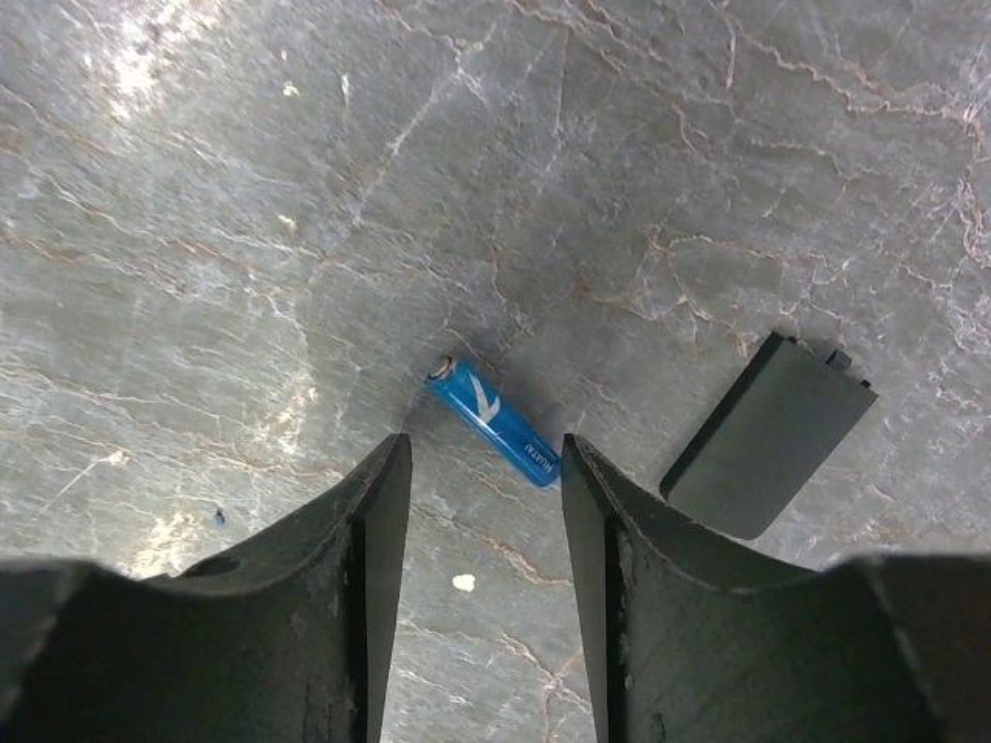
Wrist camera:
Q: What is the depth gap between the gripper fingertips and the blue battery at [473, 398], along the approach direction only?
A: 0.6cm
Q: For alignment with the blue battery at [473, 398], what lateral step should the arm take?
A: Left: 0.2cm
